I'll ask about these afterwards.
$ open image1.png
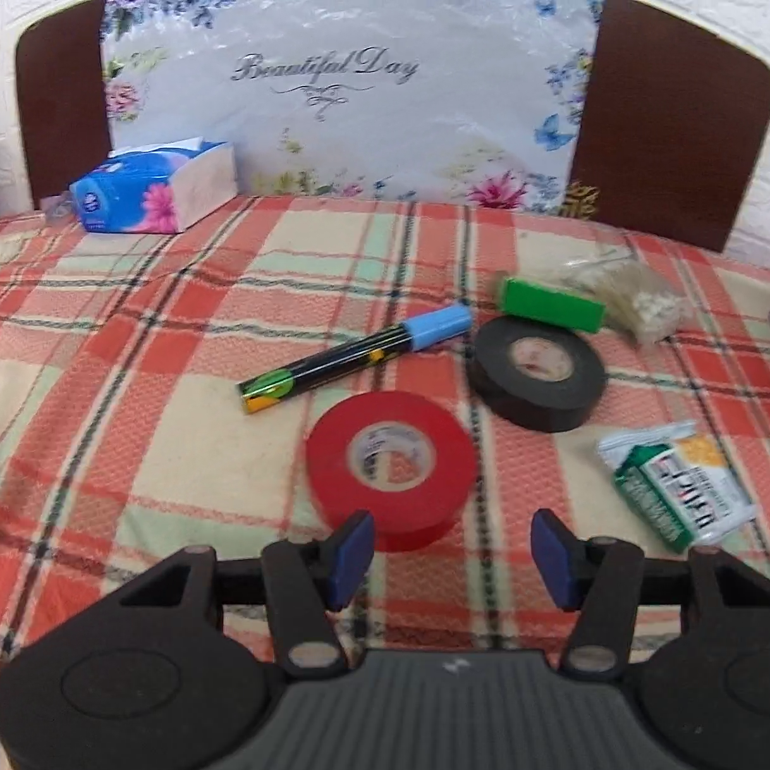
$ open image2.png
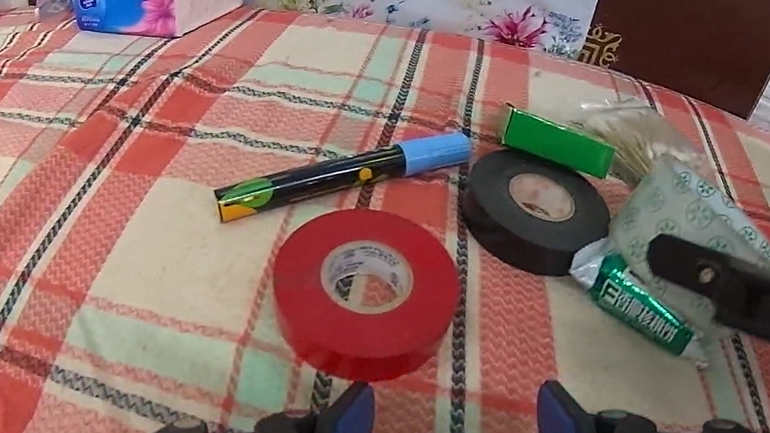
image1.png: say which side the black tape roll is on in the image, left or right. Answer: Right.
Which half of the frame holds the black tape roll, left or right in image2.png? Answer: Right.
